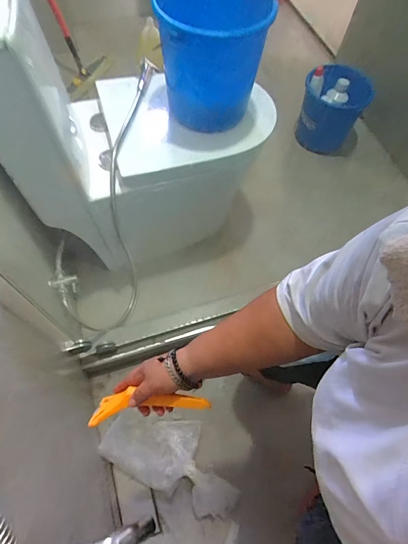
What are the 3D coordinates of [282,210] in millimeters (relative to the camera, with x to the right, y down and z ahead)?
(296, -234, 1276)

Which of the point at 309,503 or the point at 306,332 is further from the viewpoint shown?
the point at 309,503

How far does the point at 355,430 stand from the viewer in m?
0.267

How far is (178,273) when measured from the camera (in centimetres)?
123.8

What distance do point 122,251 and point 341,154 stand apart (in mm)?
1004

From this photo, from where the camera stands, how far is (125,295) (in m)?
1.193

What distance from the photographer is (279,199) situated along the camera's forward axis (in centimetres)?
129.2

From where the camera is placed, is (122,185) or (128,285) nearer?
(122,185)

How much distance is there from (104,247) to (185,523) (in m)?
0.789

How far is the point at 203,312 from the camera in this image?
1.026m

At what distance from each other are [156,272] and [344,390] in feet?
3.160

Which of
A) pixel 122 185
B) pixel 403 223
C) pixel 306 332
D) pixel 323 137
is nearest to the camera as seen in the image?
pixel 403 223

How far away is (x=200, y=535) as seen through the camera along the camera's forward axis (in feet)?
2.870

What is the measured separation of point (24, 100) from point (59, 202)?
272 millimetres

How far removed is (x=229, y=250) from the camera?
3.986 ft

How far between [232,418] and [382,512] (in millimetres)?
795

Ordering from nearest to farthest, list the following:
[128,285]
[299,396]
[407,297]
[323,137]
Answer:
[407,297]
[299,396]
[128,285]
[323,137]

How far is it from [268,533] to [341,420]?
2.614 feet

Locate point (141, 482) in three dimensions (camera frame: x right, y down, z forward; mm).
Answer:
(-167, 560, 897)

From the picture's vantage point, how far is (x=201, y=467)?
2.974 ft

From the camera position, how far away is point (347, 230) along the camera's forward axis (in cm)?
130.2

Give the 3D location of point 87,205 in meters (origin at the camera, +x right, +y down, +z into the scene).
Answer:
(-0.289, -0.164, 0.834)

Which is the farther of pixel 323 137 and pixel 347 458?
pixel 323 137
